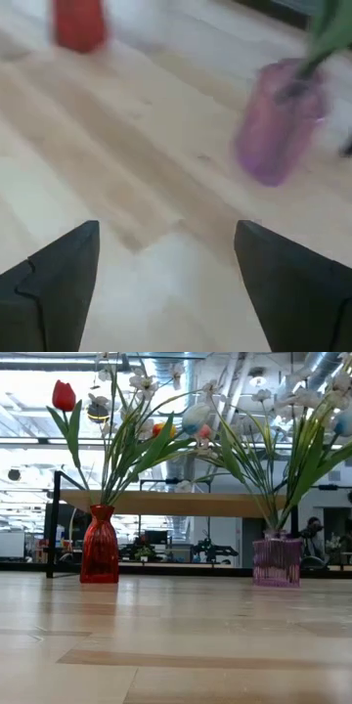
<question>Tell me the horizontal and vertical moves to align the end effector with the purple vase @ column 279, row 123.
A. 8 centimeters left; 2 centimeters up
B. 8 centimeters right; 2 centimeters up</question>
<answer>B.</answer>
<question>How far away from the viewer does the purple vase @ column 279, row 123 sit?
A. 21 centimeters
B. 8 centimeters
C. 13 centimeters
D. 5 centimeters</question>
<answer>A.</answer>
